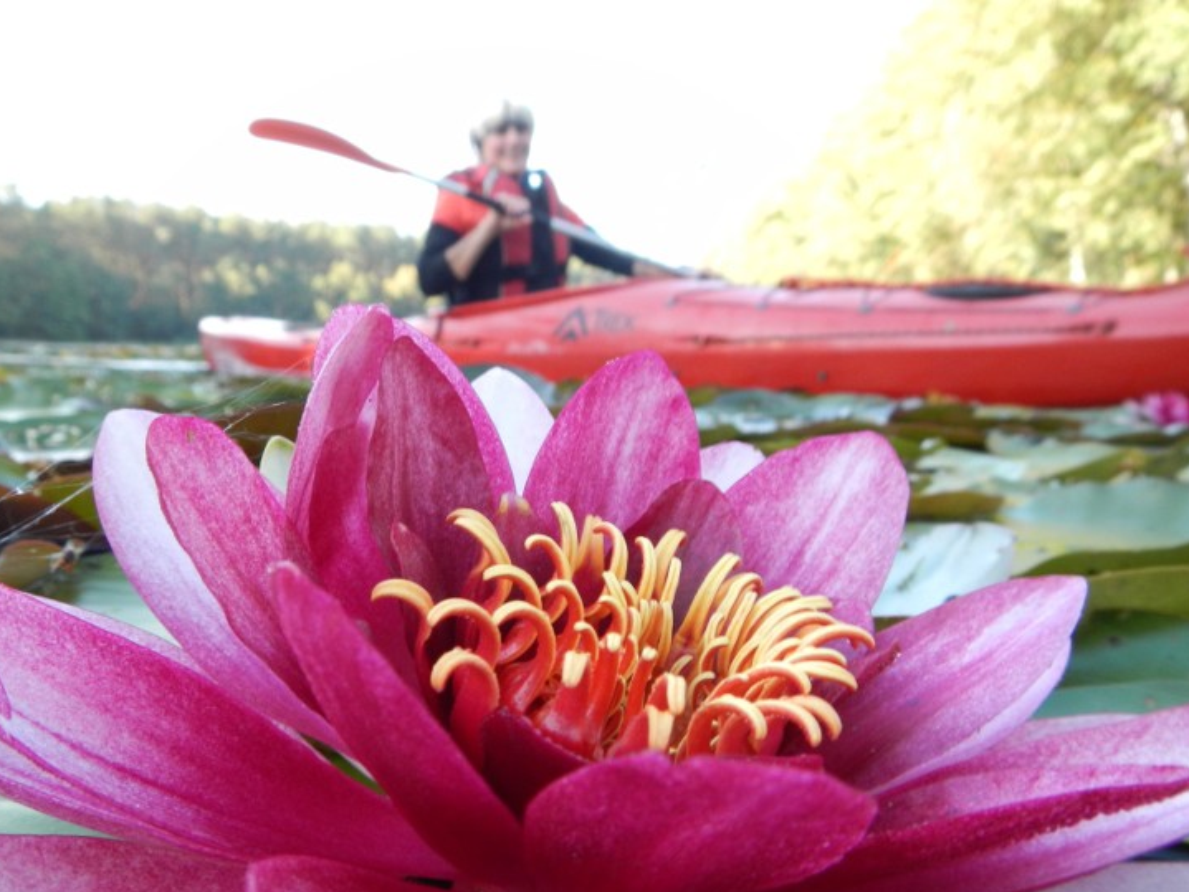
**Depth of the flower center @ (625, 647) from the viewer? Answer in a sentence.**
The photo places the flower center @ (625, 647) at a depth of 12.3 centimetres.

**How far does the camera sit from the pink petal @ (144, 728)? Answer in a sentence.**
The estimated depth of the pink petal @ (144, 728) from the camera is 10.6 centimetres.

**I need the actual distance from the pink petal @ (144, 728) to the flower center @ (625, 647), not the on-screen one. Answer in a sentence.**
The flower center @ (625, 647) lies at a distance from the pink petal @ (144, 728) of about 4.3 centimetres.

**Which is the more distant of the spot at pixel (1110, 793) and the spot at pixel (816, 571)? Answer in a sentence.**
Comparing how far the spot at pixel (1110, 793) and the spot at pixel (816, 571) are from the camera, the farther is the spot at pixel (816, 571).

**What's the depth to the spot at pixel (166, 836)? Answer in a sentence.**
The depth at the spot at pixel (166, 836) is 10.5 centimetres.

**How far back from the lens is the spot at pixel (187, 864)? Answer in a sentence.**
From where the picture was taken, the spot at pixel (187, 864) is about 10.6 centimetres away.

